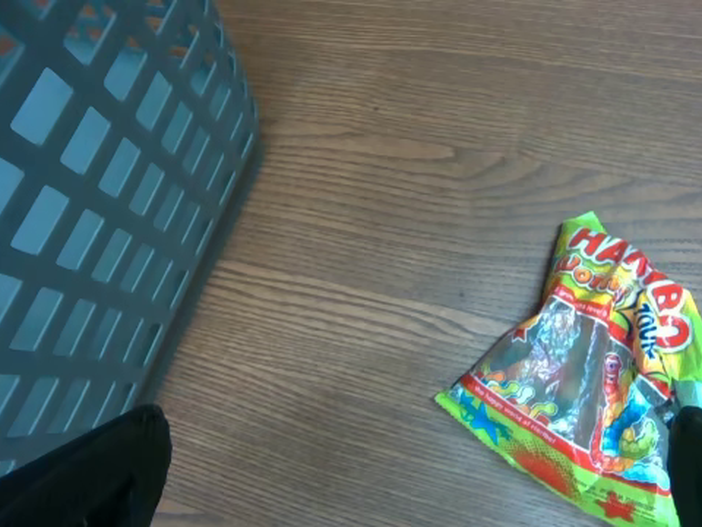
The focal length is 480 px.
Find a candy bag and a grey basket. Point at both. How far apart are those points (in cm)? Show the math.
Candy bag: pixel (562, 400), depth ≈ 26.6 cm
Grey basket: pixel (100, 114), depth ≈ 19.6 cm
Gap across the image ≈ 25.5 cm
Depth gap = 26.6 − 19.6 = 7.0 cm
Total distance = √(gap across the image² + depth gap²) = √(25.5² + 7.0²) = 26.4 cm
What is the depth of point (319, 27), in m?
0.412
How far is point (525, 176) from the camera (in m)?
0.350
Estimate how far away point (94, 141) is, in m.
0.198
